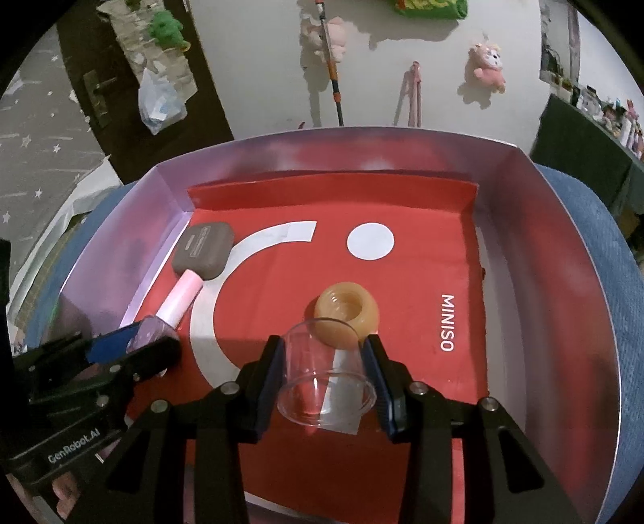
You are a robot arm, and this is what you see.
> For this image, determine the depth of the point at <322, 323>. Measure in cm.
Around 10.4 cm.
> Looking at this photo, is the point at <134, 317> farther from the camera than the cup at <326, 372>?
Yes
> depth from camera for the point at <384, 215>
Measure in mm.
Approximately 176 mm.
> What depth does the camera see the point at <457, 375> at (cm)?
Somewhere near 10.8 cm.
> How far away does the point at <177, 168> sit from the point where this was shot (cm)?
Approximately 19.1 cm.
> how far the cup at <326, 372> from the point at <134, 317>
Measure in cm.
Looks like 18.6 cm.
